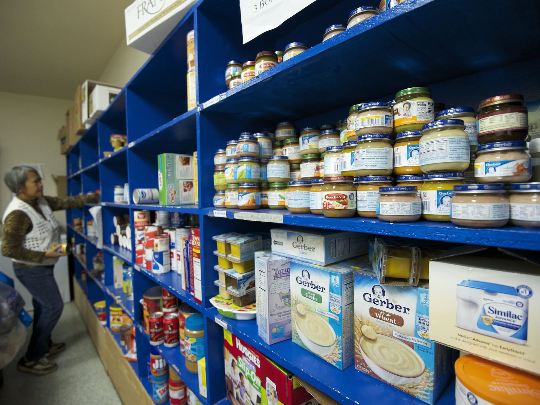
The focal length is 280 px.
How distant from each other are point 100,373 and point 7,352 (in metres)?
0.93

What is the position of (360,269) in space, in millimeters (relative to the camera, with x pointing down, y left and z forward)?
(193, -258, 807)

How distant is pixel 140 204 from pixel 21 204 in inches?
68.2

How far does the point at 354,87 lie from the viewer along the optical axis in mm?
952

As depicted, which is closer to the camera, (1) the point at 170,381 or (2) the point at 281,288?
(2) the point at 281,288

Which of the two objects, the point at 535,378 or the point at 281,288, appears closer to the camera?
the point at 535,378

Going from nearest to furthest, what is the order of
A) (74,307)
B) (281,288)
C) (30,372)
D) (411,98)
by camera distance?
(411,98), (281,288), (30,372), (74,307)

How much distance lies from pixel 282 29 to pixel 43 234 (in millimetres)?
3059

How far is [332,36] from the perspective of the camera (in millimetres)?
700

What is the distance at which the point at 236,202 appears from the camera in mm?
1053

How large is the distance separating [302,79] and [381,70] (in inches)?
9.1

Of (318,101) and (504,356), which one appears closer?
(504,356)

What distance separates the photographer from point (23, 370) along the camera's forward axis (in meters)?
2.62

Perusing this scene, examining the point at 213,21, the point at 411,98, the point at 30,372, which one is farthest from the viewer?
the point at 30,372

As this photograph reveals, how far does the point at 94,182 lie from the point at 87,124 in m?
0.94

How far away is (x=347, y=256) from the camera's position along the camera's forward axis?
2.97 ft

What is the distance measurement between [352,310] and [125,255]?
196 centimetres

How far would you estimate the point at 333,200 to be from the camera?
0.71 metres

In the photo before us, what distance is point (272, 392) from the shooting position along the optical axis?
0.95 metres

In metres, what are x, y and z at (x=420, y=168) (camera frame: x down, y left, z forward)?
(-0.07, -0.33, 0.62)

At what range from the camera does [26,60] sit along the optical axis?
3.81 m

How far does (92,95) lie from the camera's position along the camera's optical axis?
2786mm

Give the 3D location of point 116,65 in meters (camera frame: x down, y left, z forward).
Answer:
(-1.88, 2.11, 3.71)
